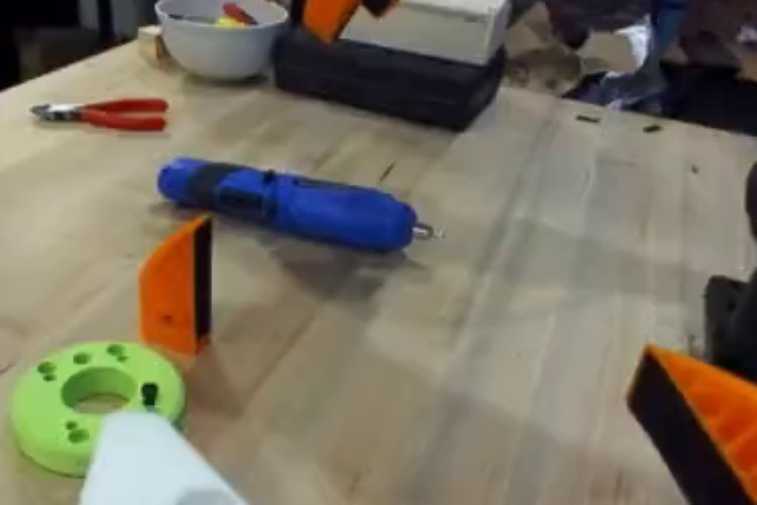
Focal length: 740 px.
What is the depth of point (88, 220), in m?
0.577
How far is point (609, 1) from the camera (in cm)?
125.4
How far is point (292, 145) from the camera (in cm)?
72.9
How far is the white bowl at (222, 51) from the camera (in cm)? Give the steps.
Real span ≈ 12.5 cm
Opposite edges: (163, 36), (277, 36)
Apparent span = 277 − 163 = 114 px
Depth = focal length × real span ÷ apparent span = 740 × 12.5 ÷ 114 = 81.1 cm
